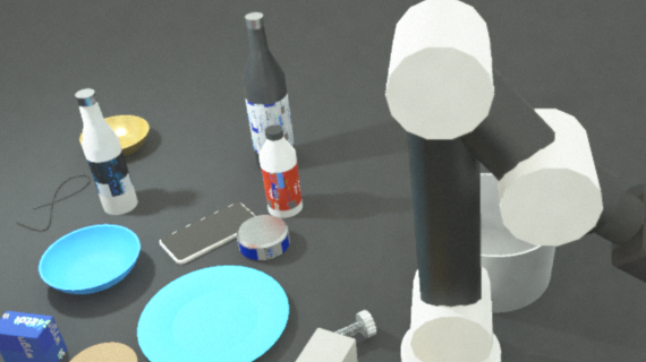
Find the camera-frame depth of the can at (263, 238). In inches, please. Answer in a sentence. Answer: The range from the camera to the can at (263, 238) is 48.3 inches.
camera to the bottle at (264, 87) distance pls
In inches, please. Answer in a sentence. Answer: Measured from the camera, the bottle at (264, 87) is 52.3 inches away.
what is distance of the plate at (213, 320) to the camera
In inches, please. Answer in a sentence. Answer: The distance between the camera and the plate at (213, 320) comes out to 44.5 inches.
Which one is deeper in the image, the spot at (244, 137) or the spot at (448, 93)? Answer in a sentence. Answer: Of the spot at (448, 93) and the spot at (244, 137), the more distant from the viewpoint is the spot at (244, 137).
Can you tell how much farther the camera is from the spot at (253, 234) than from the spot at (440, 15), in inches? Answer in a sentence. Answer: Measured from the camera, the spot at (253, 234) sits behind the spot at (440, 15) by 19.6 inches.
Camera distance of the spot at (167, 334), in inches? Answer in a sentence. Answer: The camera sees the spot at (167, 334) at a depth of 43.8 inches.
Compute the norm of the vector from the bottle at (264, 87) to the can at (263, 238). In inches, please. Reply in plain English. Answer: Straight-line distance, the bottle at (264, 87) to the can at (263, 238): 10.8 inches.
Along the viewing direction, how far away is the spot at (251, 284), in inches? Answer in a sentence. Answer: The spot at (251, 284) appears at a camera distance of 46.4 inches.
